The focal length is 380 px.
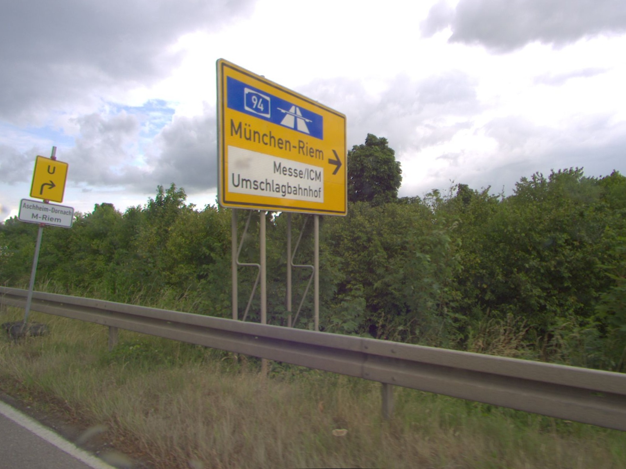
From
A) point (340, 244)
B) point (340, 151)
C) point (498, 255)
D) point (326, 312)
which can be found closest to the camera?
point (340, 151)

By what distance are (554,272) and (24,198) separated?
41.1ft

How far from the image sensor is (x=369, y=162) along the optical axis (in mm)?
19211

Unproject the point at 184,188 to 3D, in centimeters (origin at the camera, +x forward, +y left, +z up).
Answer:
(2441, 794, 277)

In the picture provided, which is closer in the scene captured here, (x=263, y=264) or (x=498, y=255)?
(x=263, y=264)

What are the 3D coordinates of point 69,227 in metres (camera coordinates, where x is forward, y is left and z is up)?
(6.54, 3.98, 0.11)

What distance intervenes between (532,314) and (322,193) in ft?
29.2

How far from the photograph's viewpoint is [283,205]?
4.78 meters

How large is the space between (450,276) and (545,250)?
756 centimetres

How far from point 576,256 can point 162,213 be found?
804 inches

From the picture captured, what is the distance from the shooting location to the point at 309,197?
17.1ft

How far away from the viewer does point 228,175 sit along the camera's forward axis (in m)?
4.11

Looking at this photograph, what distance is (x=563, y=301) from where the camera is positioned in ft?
34.2

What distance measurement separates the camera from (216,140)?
13.7 ft

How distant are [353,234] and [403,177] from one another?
7030 millimetres

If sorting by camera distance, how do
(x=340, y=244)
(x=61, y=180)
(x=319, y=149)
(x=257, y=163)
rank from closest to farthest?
(x=257, y=163), (x=319, y=149), (x=61, y=180), (x=340, y=244)

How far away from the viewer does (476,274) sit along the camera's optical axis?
12.3m

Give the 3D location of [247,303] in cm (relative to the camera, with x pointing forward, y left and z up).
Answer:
(575, 96, -99)

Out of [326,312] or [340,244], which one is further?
[340,244]

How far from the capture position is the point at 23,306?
6.63 m

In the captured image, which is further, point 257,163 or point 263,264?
point 263,264

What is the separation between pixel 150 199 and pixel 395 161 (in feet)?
48.0

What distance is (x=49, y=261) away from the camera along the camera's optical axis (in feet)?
94.8
